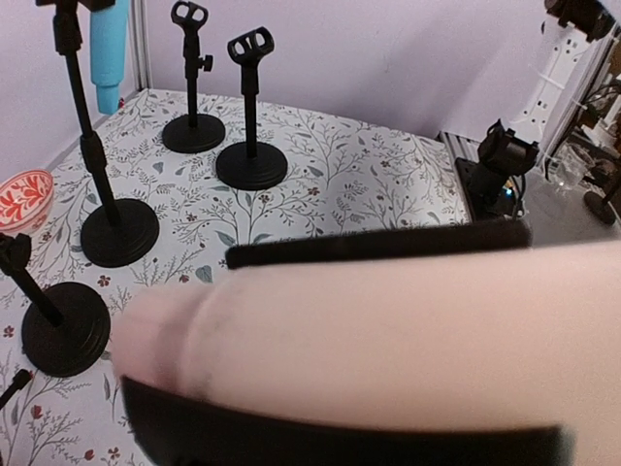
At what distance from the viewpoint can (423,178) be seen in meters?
0.560

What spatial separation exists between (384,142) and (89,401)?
0.625 meters

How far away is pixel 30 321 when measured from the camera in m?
0.264

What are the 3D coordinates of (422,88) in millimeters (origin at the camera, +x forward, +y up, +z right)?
(645, 303, 249)

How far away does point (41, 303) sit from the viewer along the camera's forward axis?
9.31 inches

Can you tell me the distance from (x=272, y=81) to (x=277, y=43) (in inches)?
3.52

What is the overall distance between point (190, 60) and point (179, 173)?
177 mm

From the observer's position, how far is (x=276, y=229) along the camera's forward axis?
16.89 inches

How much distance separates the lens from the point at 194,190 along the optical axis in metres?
0.459

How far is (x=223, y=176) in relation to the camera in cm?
47.3

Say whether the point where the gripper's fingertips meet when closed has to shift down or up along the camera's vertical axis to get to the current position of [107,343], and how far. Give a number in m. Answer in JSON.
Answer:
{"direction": "down", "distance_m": 0.067}

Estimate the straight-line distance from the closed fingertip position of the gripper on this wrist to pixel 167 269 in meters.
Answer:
0.315

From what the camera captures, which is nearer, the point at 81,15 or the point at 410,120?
the point at 81,15

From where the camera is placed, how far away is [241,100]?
0.671 metres

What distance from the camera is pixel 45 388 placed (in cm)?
23.5

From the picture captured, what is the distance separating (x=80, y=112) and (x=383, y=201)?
0.421m

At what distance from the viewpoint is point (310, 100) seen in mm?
704

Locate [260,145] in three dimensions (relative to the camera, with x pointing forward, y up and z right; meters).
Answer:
(0.528, 0.137, -0.077)

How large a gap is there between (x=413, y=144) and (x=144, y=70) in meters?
0.656

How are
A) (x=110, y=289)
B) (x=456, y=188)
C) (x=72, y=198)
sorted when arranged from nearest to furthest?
(x=110, y=289) → (x=72, y=198) → (x=456, y=188)

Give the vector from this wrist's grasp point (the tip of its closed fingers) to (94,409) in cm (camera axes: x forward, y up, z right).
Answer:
(14.5, -12.0, -20.4)

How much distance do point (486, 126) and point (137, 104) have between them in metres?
0.797

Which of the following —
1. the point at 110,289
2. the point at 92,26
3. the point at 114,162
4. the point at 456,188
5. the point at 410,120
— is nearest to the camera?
the point at 92,26

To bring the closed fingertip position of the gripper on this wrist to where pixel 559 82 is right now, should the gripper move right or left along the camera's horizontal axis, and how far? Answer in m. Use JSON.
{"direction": "right", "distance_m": 0.356}

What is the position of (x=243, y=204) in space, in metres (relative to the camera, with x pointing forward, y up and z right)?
(0.452, 0.034, -0.089)

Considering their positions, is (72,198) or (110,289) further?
(72,198)
